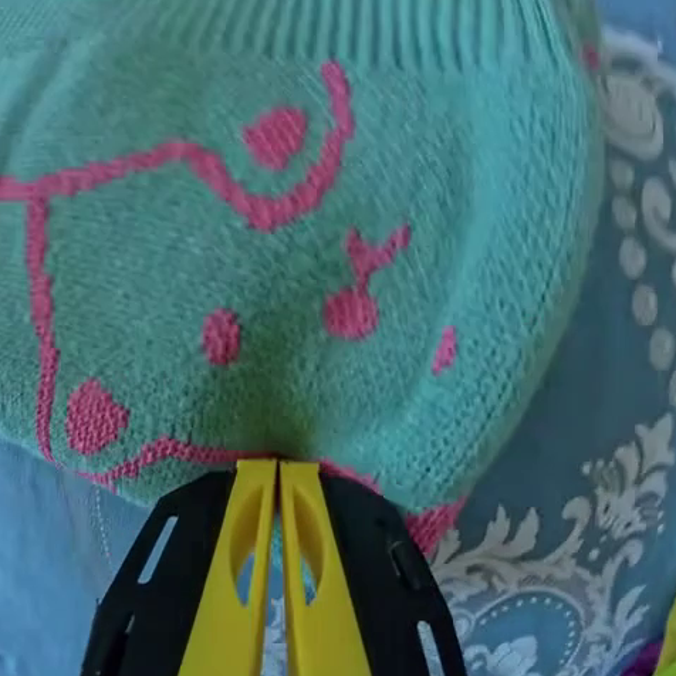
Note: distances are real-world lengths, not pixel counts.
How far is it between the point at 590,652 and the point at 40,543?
515 millimetres

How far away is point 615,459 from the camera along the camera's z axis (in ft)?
0.79

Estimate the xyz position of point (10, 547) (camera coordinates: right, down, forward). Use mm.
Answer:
(-322, 182, 263)

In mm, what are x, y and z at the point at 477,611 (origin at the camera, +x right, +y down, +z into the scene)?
(114, 192, 240)

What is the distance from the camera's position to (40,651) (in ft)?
0.82

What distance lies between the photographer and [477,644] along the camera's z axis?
23.9 cm

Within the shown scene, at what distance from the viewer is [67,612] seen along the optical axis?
25.4 centimetres

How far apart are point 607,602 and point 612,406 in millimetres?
159

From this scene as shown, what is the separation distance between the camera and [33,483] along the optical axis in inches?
10.46

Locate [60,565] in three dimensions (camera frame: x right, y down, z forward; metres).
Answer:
(-0.252, 0.190, 0.258)

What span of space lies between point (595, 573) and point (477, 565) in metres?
0.10

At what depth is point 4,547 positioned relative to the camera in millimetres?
263

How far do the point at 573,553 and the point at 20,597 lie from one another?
51.8 centimetres

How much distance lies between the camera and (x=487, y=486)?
242 millimetres

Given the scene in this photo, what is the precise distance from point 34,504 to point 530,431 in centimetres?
40.6

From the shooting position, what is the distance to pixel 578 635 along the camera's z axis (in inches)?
9.18

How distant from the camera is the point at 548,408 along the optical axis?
243 millimetres
